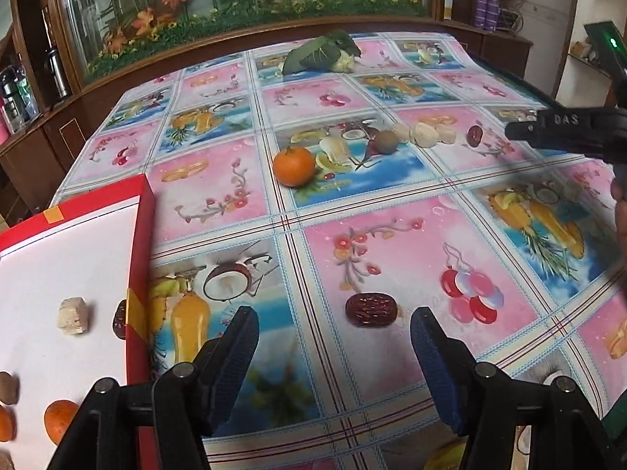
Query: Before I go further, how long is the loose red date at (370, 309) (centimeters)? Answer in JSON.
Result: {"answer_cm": 3.1}
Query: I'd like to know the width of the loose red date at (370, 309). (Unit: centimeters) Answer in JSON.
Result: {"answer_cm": 2.2}
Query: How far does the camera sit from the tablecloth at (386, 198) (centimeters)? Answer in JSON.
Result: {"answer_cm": 23.2}
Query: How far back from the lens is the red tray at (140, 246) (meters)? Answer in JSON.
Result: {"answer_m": 0.180}
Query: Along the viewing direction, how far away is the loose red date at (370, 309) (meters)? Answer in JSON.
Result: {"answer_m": 0.167}
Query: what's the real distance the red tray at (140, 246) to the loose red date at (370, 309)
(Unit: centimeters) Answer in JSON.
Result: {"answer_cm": 16.6}
